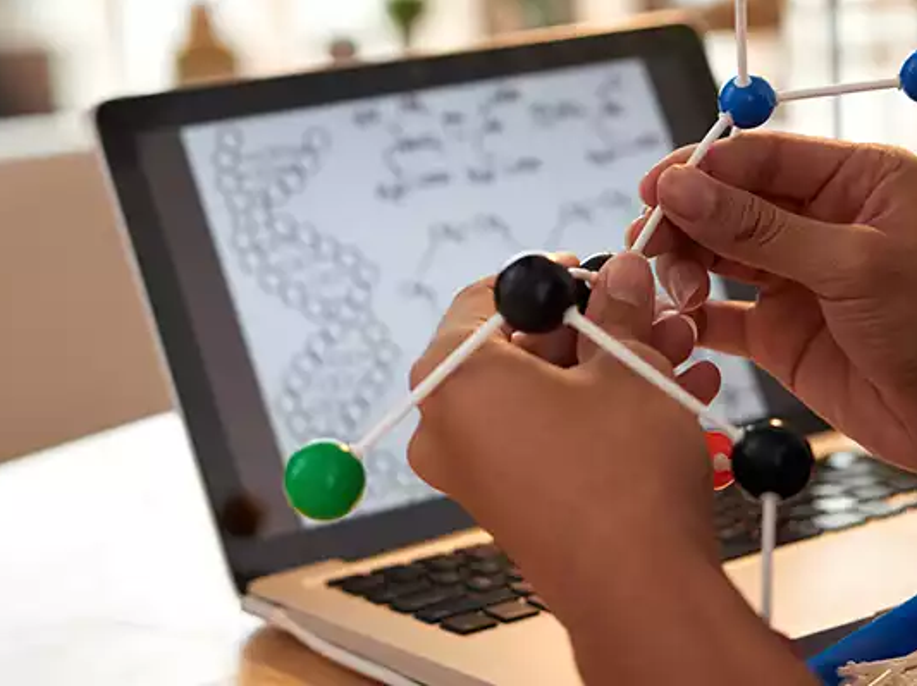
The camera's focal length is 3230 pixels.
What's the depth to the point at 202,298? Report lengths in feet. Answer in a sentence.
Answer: Looking through the camera, the point at 202,298 is about 4.5 ft away.
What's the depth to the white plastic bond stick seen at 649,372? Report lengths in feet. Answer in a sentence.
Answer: Looking through the camera, the white plastic bond stick seen at 649,372 is about 3.3 ft away.
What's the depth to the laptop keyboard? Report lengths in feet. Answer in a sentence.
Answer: Looking through the camera, the laptop keyboard is about 4.5 ft away.
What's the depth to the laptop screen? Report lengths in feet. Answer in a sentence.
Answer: Looking through the camera, the laptop screen is about 4.8 ft away.
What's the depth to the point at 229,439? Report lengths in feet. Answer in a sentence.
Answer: Looking through the camera, the point at 229,439 is about 4.4 ft away.
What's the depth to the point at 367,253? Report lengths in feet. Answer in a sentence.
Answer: Looking through the camera, the point at 367,253 is about 4.7 ft away.
